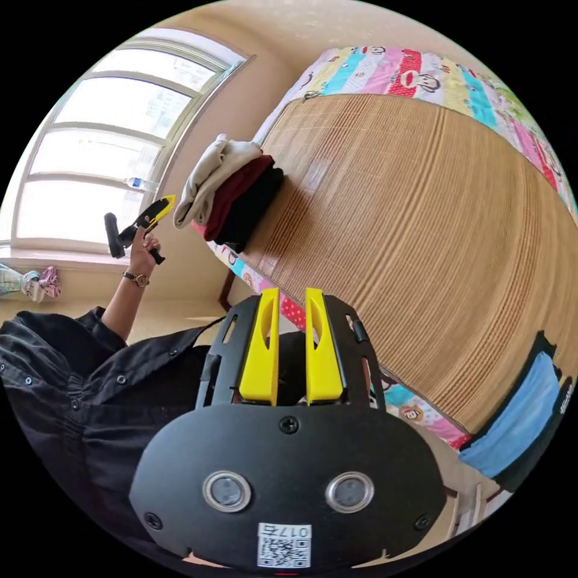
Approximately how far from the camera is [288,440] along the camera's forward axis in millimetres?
40

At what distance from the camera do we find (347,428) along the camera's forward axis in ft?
0.136
